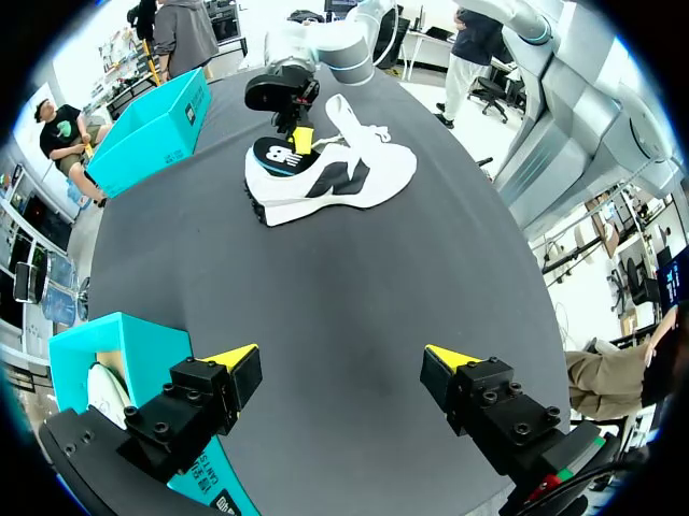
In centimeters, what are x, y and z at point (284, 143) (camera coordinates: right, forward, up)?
(-8.5, 29.1, 17.5)

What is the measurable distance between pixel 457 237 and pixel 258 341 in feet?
1.169

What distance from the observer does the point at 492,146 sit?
5.700ft

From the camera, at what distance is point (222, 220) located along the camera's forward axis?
13.54 inches

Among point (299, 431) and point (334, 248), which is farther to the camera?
point (334, 248)

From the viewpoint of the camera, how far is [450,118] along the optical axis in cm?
166.7

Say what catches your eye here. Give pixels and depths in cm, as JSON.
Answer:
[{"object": "shoe", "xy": [345, 183], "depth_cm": 31.7}]

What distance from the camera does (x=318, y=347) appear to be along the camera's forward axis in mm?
282

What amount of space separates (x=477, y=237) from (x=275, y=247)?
352 mm

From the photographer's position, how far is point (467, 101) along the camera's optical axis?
215.6cm

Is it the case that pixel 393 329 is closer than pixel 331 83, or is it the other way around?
pixel 393 329

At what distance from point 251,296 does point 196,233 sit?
0.526 feet

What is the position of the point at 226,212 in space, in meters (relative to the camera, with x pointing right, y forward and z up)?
(-0.201, 0.351, 0.089)

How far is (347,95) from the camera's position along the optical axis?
53.0cm

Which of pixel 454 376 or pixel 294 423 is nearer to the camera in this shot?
pixel 454 376

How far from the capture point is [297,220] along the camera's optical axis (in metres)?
0.351

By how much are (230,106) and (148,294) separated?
558 mm

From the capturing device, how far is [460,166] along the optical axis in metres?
0.436
